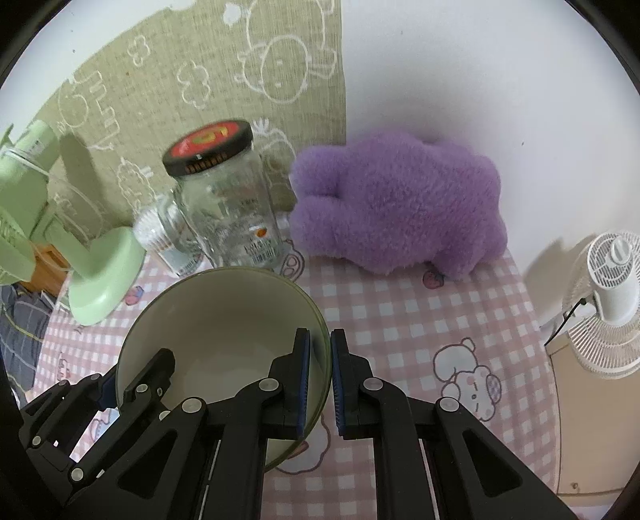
The spot at pixel (157, 369) lies at roughly 11.8 cm from the camera.
The spot at pixel (200, 263) lies at roughly 26.0 cm from the camera.
The purple plush toy located at (400, 208) lies at roughly 18.6 cm from the camera.
The spot at pixel (136, 176) lies at roughly 24.6 cm from the camera.
The spot at pixel (419, 192) lies at roughly 17.8 cm from the camera.
The spot at pixel (300, 102) lies at roughly 19.4 cm from the camera.
The camera is separated from the spot at pixel (288, 94) by 18.6 cm.
The segment joining the spot at pixel (136, 176) and the purple plush toy located at (400, 208) has a length of 32.6 cm.
